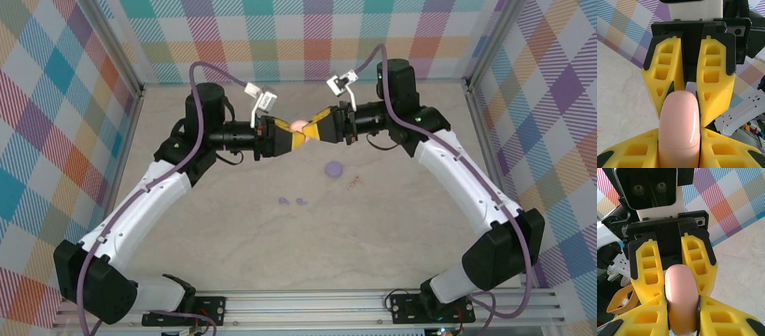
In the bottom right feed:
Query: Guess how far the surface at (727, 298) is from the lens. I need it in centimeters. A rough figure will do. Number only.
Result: 48
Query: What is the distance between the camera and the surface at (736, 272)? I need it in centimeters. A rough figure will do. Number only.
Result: 53
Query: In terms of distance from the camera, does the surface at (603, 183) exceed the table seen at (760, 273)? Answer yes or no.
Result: yes
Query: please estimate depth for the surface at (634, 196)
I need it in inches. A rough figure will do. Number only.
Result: 4
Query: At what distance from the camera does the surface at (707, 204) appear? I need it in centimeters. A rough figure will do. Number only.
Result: 66
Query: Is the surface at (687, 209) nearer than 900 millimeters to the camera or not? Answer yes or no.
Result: yes
